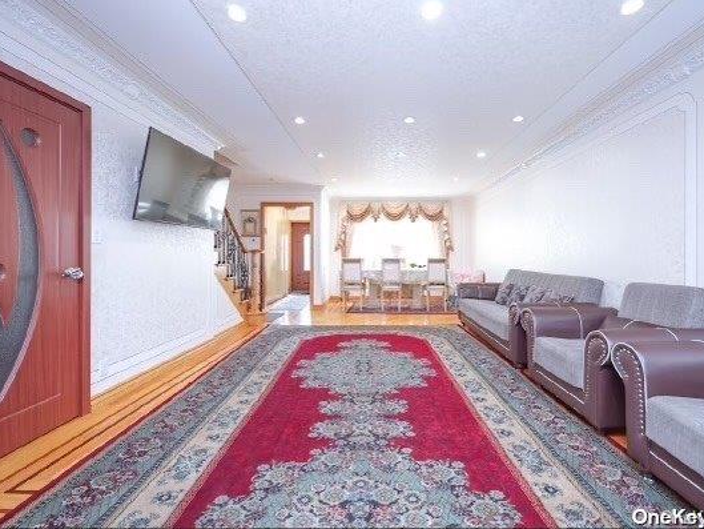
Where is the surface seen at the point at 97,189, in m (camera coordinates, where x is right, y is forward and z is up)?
(-2.09, 3.24, 0.61)

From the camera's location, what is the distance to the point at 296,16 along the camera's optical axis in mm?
2473

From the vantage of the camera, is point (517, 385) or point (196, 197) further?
point (196, 197)

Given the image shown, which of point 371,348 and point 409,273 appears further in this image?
point 409,273

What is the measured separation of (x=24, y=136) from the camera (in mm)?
2448

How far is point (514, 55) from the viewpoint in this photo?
285 cm

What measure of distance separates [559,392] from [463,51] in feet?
8.69

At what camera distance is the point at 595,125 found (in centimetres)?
400

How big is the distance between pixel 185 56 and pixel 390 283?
5879mm

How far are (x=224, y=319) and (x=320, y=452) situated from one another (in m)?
4.12

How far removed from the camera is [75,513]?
1692 millimetres

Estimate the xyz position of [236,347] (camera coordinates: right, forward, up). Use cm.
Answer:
(-140, 471, -101)

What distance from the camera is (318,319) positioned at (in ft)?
22.7

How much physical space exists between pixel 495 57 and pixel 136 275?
3.69 m

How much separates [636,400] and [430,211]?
813cm

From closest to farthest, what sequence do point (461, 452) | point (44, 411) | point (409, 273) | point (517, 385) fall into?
point (461, 452) → point (44, 411) → point (517, 385) → point (409, 273)

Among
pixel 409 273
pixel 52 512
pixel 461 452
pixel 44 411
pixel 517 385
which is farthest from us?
pixel 409 273

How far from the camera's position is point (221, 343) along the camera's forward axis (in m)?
5.02

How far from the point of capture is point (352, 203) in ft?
32.4

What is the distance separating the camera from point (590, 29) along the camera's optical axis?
2.50m

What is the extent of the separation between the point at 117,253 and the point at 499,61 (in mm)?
3617

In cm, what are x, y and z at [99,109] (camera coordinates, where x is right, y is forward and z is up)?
(-207, 323, 127)
